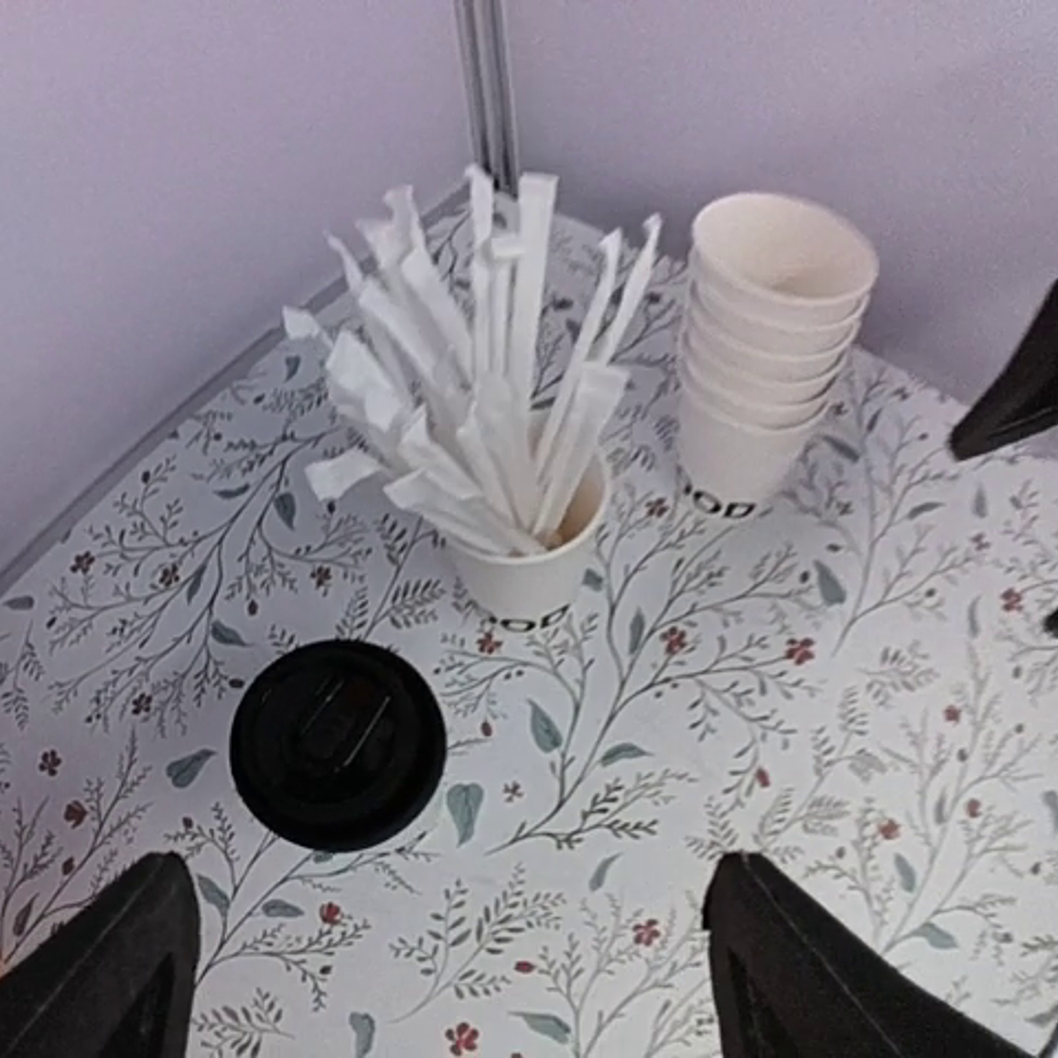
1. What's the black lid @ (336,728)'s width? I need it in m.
around 0.085 metres
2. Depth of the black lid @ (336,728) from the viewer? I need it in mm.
around 281 millimetres
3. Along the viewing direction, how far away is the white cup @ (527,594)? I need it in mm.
around 360 millimetres
